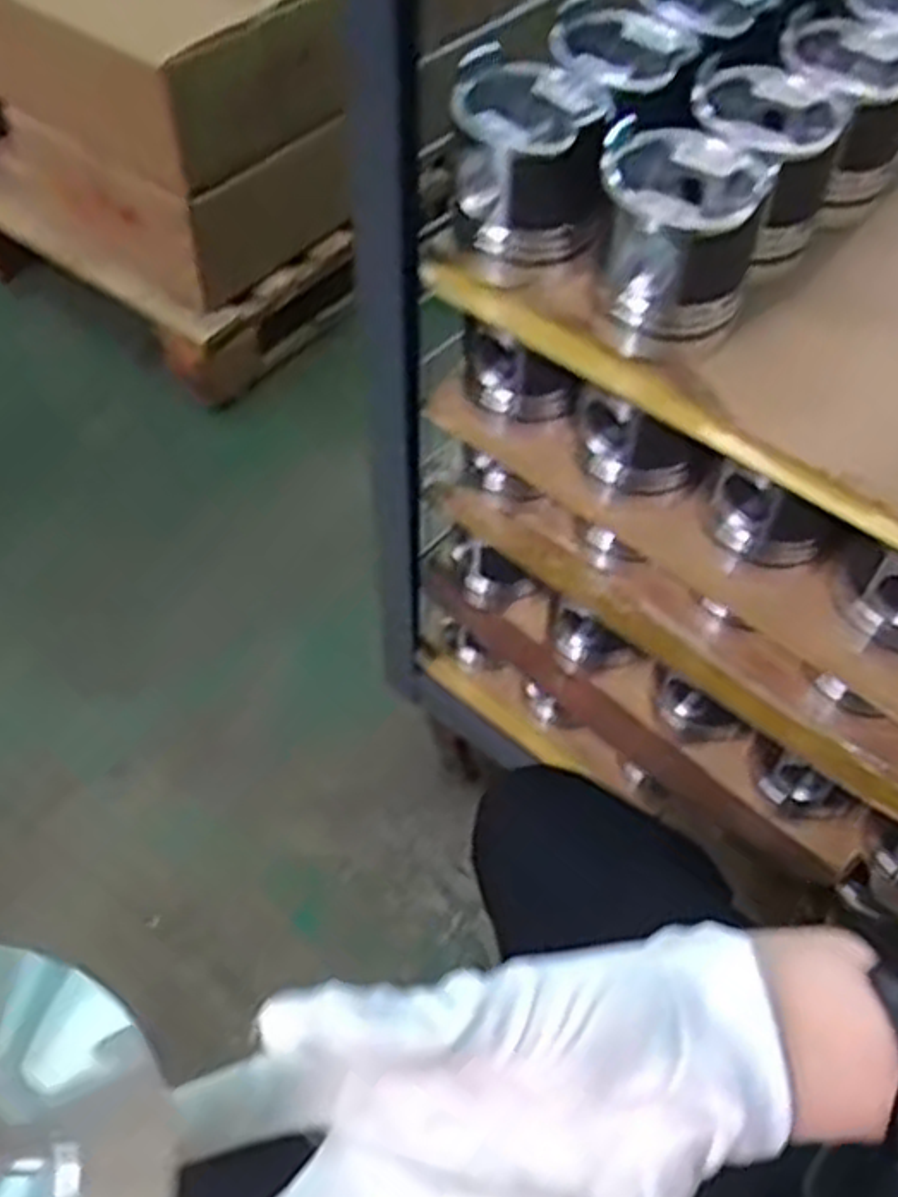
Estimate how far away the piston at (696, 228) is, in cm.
65.8
